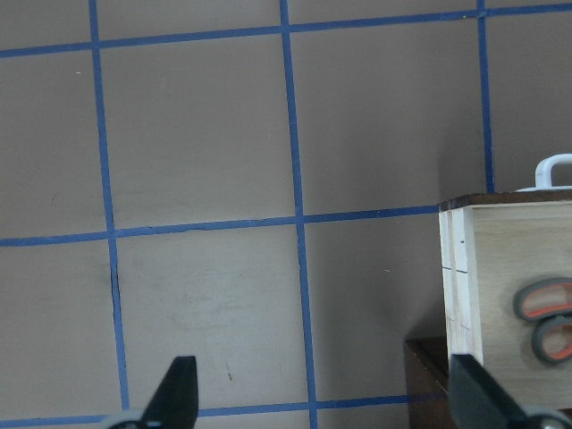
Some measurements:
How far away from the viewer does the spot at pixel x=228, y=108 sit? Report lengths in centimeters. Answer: 52.2 cm
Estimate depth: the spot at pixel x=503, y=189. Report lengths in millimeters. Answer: 520 mm
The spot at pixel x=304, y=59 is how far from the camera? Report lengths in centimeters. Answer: 51.9 cm
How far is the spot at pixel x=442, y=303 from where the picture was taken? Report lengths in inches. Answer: 20.6 in
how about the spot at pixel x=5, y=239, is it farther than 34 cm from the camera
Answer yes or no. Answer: Yes
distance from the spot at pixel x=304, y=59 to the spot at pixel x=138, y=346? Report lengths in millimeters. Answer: 422 mm
